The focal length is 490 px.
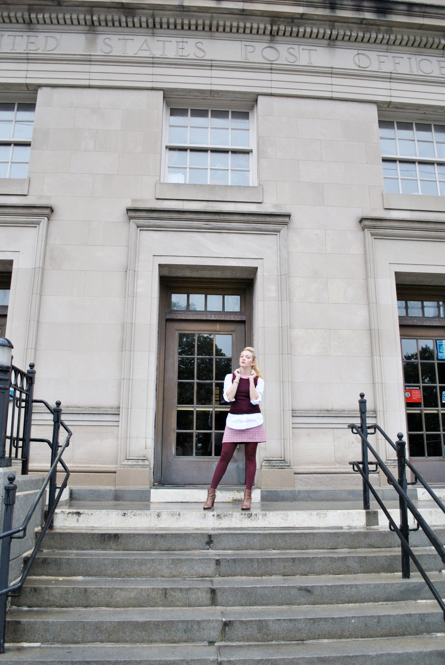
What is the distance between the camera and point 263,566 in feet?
14.7

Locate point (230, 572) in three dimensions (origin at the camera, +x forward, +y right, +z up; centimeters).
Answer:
(446, 7, -217)

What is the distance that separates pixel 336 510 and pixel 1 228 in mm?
6407

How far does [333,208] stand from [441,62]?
3720mm

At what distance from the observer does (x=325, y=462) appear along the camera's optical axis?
7.36 meters

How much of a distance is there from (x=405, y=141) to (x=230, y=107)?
3.31 m

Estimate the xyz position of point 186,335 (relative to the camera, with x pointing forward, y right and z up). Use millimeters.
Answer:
(8306, -610, -46)

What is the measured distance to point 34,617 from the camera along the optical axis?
388cm

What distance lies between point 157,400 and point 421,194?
576cm

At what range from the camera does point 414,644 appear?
3776 mm

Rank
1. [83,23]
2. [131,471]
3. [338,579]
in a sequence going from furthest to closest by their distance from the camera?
[83,23]
[131,471]
[338,579]

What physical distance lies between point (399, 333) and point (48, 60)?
750 cm

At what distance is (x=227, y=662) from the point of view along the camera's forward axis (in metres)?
3.52

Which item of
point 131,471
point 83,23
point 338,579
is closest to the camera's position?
point 338,579

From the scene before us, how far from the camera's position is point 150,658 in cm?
350

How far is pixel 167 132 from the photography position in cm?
864

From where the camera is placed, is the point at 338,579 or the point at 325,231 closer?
the point at 338,579

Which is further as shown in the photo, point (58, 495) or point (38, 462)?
point (38, 462)

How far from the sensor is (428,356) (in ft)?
28.2

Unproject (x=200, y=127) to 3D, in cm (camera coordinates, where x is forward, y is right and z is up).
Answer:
(877, -40, 366)

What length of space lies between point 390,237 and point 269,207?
6.82ft

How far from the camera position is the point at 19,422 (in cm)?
498

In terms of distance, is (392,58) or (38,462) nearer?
(38,462)
